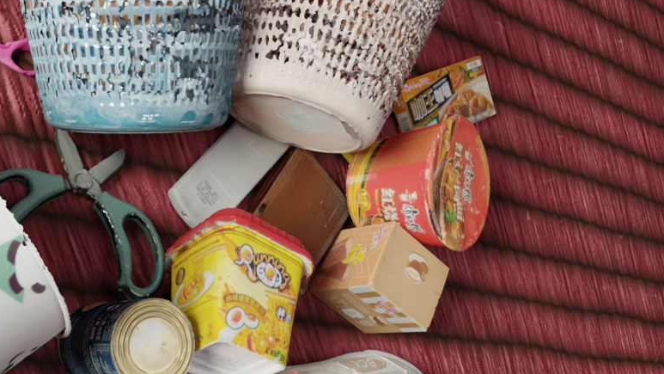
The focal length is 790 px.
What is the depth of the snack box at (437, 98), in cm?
94.2
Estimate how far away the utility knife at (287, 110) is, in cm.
83.2
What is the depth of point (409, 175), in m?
0.782
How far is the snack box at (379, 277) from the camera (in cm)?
82.6
